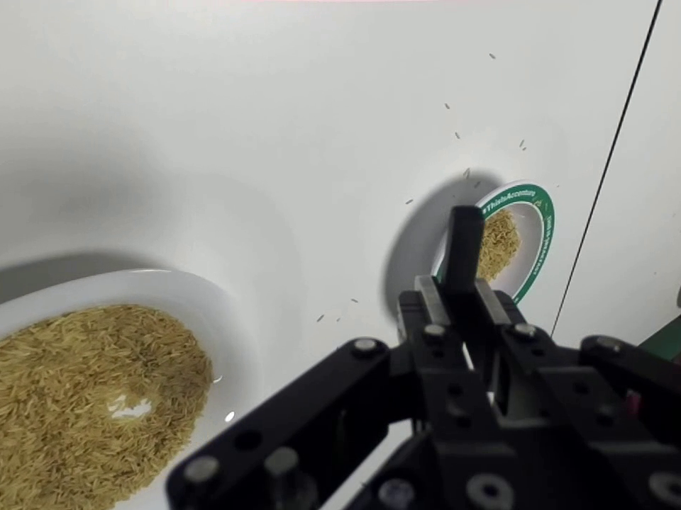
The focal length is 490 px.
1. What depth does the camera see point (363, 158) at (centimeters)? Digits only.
35.3
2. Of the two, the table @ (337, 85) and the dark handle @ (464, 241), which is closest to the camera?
dark handle
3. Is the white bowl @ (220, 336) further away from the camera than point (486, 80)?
Nope.
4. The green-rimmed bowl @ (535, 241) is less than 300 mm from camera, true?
Nope.
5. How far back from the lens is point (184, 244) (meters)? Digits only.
0.305
